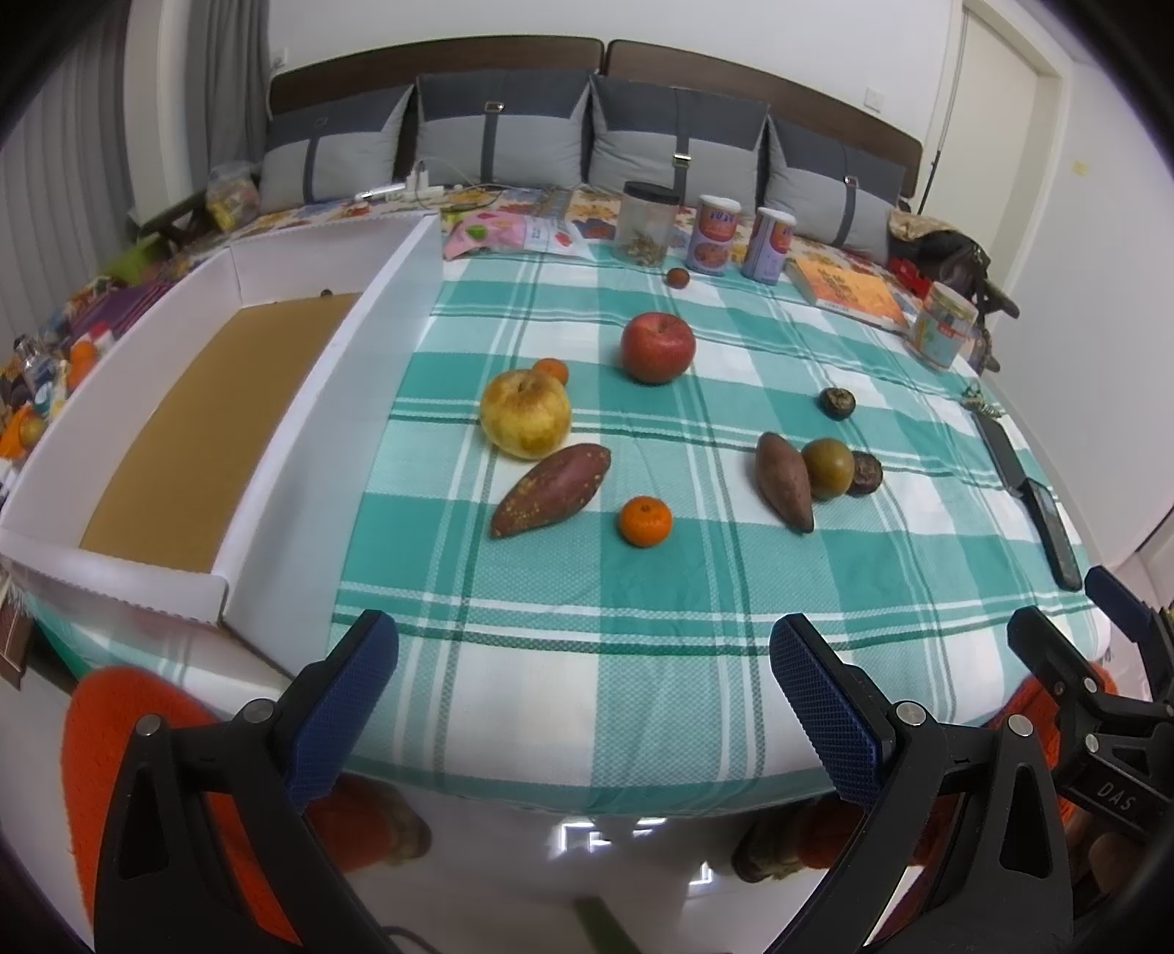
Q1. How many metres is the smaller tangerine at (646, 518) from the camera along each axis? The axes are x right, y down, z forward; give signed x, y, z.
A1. (0.040, 0.020, 0.278)

